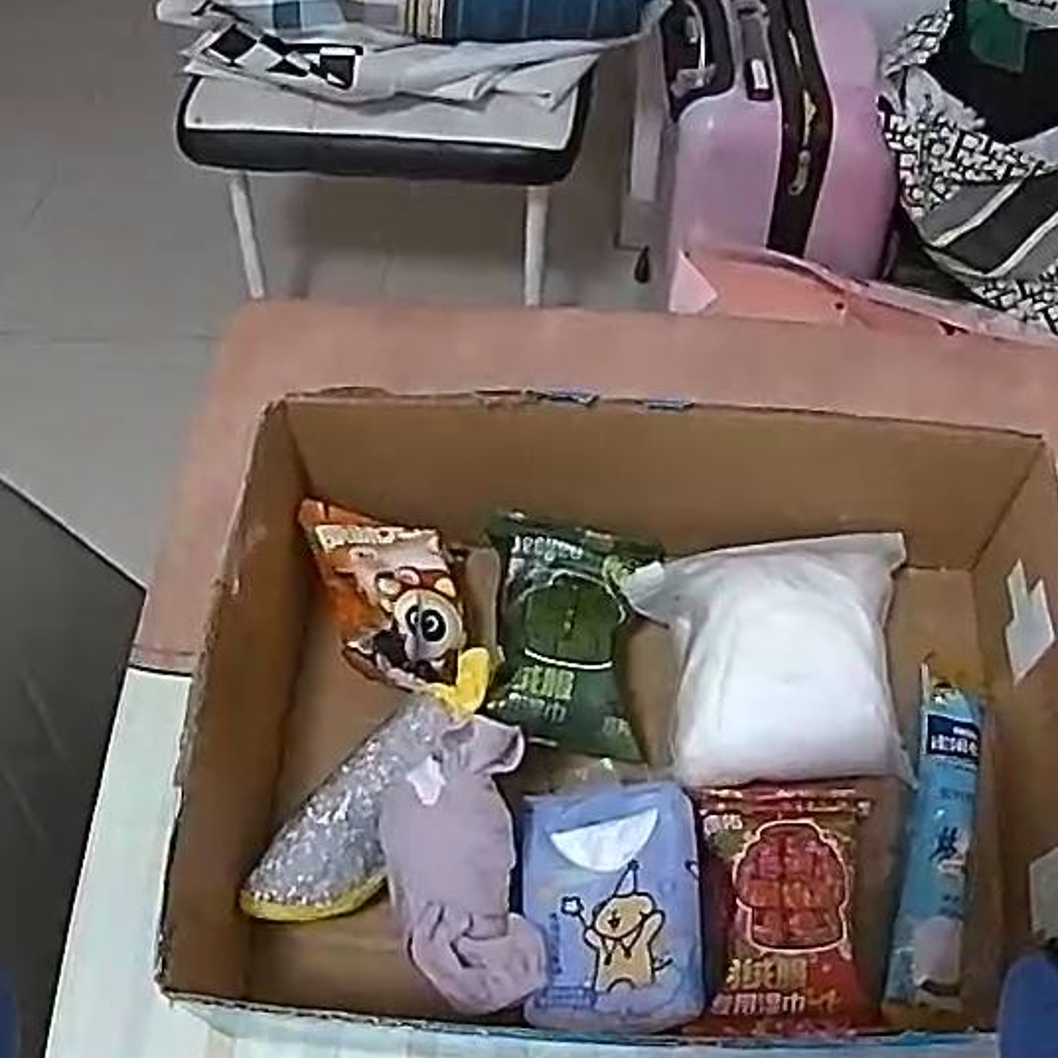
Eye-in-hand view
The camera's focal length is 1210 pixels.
Operator: Reading across the image the way English is read, which one comes earlier, the glittery silver pouch or the slim blue packet @ (932,843)? Format: JSON
Robot: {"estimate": "the glittery silver pouch"}
Operator: Placing cropped thumbnails of the lilac soft toy and the slim blue packet @ (932,843) side by side in their original left-to-right order, which would be at the right end, the lilac soft toy or the slim blue packet @ (932,843)? Format: JSON
Robot: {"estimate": "the slim blue packet"}
